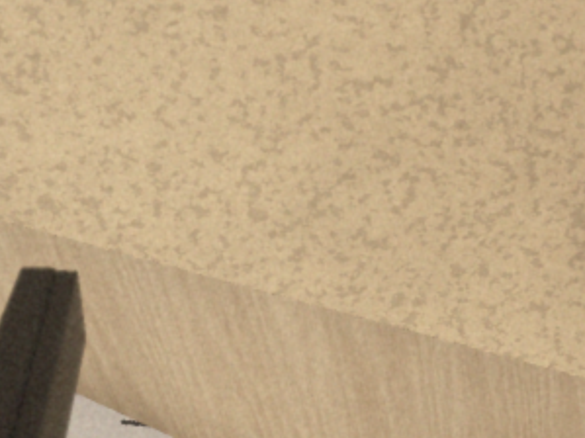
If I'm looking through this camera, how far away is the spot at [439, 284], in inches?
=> Depth: 8.3 in.
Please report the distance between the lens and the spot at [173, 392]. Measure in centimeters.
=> 26.3 cm.
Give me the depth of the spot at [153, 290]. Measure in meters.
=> Its depth is about 0.241 m.
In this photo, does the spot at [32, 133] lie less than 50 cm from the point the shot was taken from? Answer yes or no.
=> Yes.
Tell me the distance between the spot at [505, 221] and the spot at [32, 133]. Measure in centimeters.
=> The distance is about 9.6 cm.
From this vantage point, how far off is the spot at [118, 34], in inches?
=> It's 6.8 in away.
